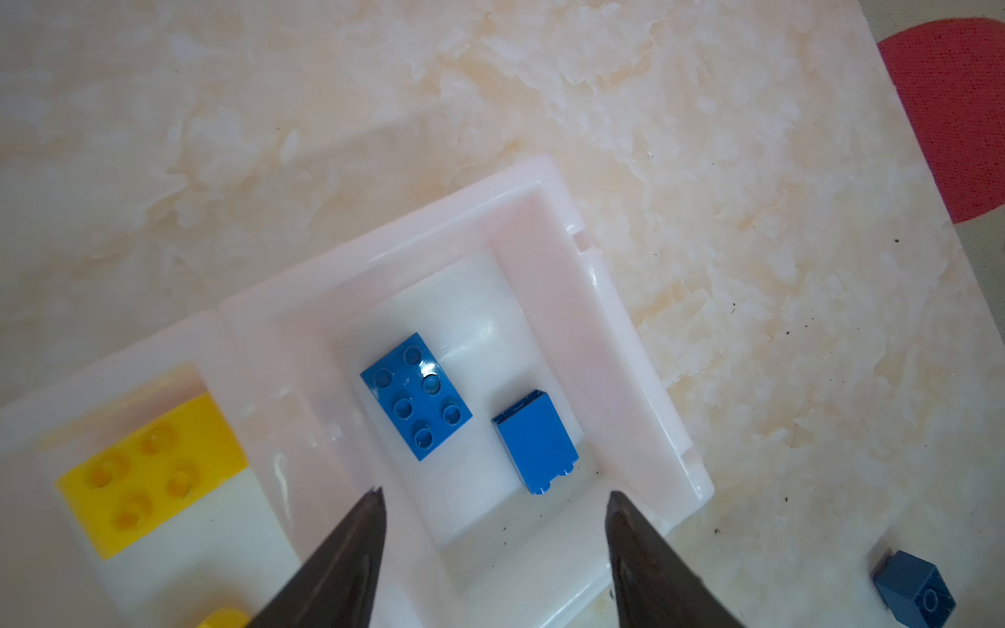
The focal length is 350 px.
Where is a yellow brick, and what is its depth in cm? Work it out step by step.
Position in the image: (179, 456)
Edge pixels: (129, 434), (177, 512)
Apparent size = sqrt((177 - 129)^2 + (512 - 434)^2) = 92 px
True size: about 3.1 cm
Depth = focal length * true size / apparent size = 350 * 3.1 / 92 = 11.8 cm
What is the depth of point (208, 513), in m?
0.160
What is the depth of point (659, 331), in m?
0.229
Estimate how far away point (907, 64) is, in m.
0.342
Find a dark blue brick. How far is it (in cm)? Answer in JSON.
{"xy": [908, 574], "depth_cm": 24.4}
